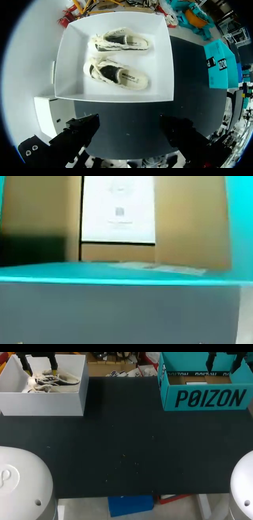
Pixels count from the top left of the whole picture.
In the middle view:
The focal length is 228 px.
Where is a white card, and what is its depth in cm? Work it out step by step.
Position in the image: (119, 195)
Opposite edges: (82, 195), (154, 195)
Size in pixels = 154 − 82 = 72 px
True size ≈ 11.5 cm
Distance = focal length × true size ÷ size in pixels = 228 × 11.5 ÷ 72 = 36.4 cm
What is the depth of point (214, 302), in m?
0.354
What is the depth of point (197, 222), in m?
0.347
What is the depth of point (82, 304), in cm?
35.1
